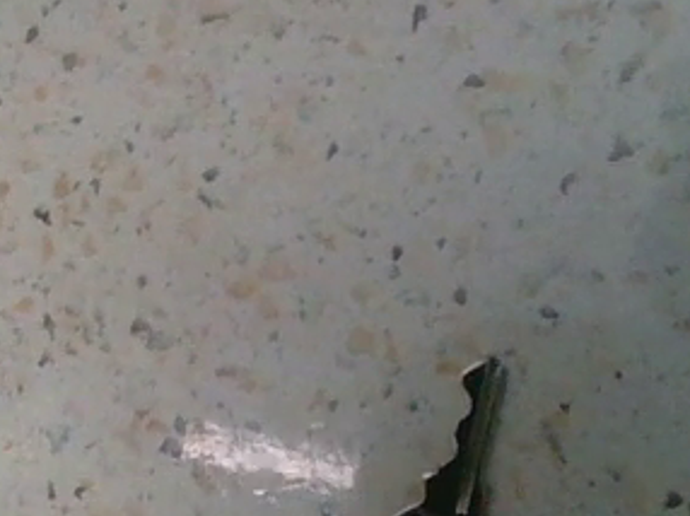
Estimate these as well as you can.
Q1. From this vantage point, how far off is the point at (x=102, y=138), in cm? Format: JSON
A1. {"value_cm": 11.9}

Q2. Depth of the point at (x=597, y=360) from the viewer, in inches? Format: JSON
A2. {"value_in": 3.8}

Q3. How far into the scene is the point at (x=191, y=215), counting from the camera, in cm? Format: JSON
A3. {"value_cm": 11.5}

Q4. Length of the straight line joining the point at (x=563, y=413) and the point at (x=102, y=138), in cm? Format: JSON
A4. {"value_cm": 6.5}

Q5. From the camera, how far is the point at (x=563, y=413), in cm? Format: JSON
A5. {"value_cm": 9.8}

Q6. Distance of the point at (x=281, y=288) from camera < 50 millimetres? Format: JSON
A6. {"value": false}

